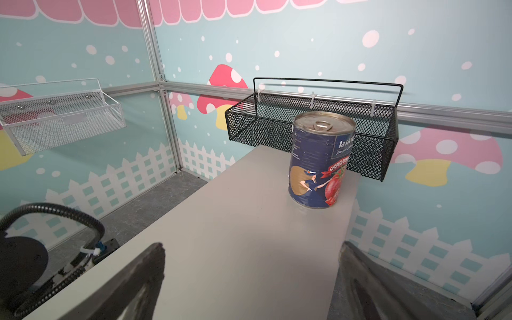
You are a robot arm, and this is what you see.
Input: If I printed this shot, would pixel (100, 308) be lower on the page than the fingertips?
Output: Yes.
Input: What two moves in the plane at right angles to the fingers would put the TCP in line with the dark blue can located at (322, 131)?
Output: About 3.2 inches right and 0.7 inches up.
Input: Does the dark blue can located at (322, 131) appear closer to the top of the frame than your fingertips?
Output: Yes.
